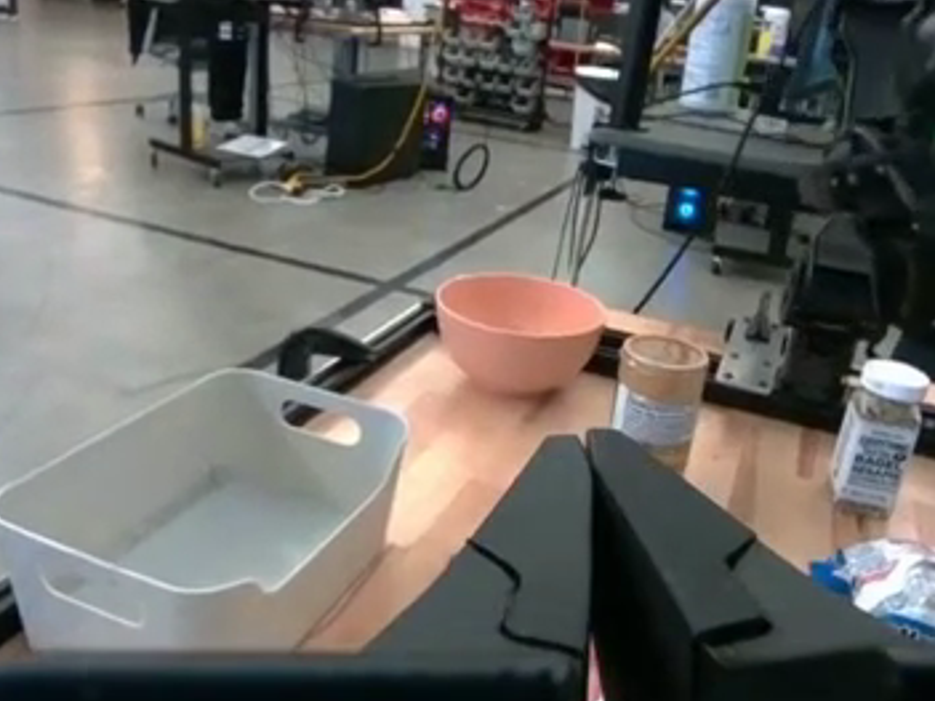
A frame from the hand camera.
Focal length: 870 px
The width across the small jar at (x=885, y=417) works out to 5.0 centimetres.
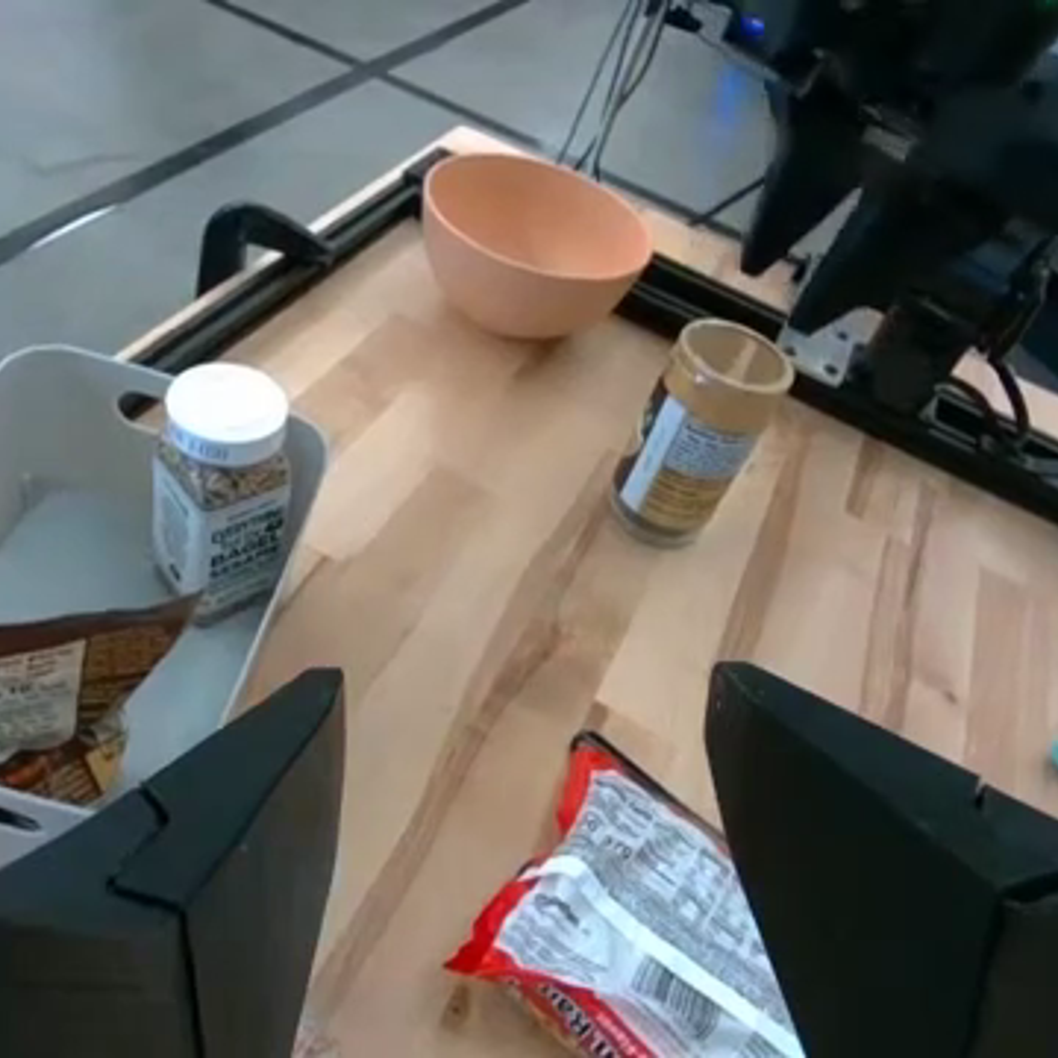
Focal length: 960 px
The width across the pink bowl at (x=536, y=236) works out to 14.4 centimetres.
